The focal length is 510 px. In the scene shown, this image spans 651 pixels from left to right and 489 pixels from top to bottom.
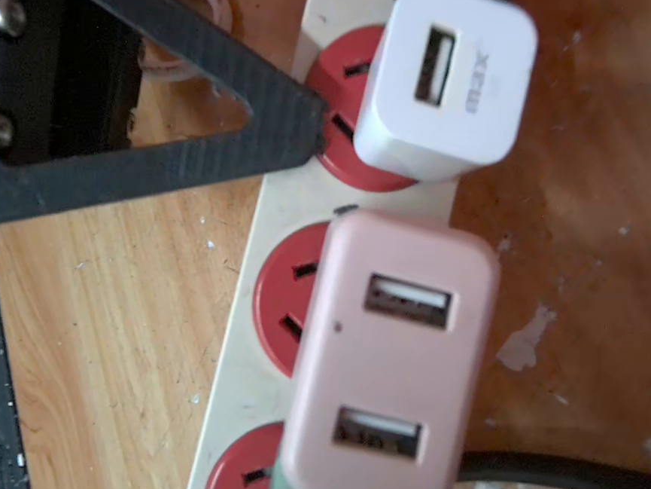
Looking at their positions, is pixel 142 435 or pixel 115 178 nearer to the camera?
pixel 115 178

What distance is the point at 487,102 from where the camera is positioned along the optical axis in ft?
0.26

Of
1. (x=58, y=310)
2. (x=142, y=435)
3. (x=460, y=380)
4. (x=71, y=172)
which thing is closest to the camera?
(x=460, y=380)

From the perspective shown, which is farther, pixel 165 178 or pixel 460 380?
pixel 165 178

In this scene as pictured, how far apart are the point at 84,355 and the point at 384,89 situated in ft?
0.66

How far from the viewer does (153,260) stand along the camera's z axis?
21.5 cm

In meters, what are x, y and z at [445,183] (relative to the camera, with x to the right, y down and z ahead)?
(0.025, -0.012, 0.103)

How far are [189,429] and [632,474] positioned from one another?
0.485ft

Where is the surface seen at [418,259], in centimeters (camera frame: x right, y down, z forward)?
(1.5, 0.2, 7.7)

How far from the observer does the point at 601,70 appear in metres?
0.13

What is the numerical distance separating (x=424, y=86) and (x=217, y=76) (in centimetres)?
4.4

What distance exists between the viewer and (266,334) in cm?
10.6

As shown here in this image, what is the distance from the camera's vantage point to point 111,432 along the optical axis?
0.721 feet

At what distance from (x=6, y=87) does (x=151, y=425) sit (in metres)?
0.14

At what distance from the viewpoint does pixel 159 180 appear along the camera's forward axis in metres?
0.10

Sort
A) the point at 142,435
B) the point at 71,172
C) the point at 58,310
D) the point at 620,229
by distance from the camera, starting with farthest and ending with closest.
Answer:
the point at 58,310, the point at 142,435, the point at 620,229, the point at 71,172

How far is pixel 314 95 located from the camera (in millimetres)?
106

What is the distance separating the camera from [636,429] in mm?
116

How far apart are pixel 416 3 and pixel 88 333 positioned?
0.676 feet

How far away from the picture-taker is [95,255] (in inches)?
9.28

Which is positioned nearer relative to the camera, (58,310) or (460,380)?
(460,380)

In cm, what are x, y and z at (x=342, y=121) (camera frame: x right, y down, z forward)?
(0.4, -2.5, 10.8)
